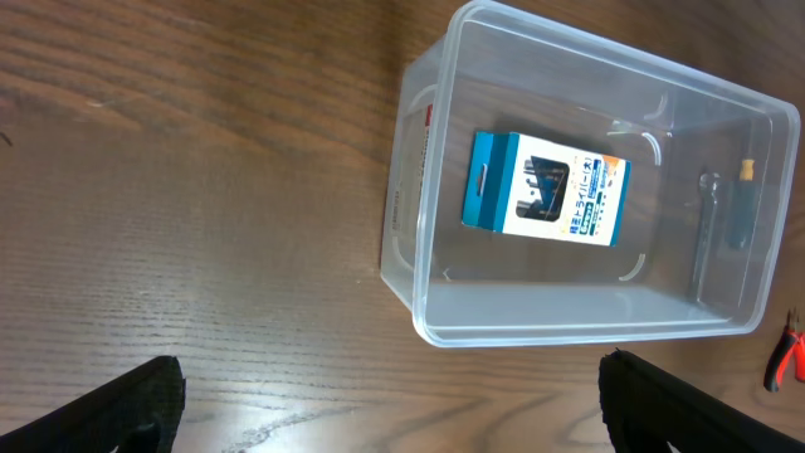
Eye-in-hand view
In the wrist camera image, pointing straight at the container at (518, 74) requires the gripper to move up.
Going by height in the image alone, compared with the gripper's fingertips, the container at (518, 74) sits higher.
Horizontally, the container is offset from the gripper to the right.
